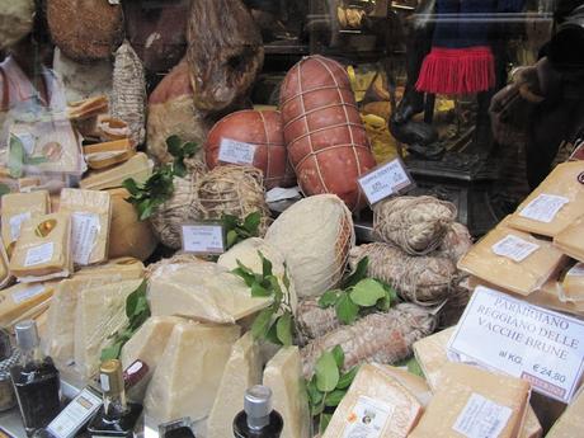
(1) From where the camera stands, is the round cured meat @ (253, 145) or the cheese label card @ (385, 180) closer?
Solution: the cheese label card
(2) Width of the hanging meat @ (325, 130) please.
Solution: 16.5cm
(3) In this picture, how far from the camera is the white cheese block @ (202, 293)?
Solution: 138.2cm
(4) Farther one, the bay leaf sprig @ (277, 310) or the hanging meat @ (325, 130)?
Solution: the hanging meat
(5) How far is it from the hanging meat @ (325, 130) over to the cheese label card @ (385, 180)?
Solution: 22.1cm
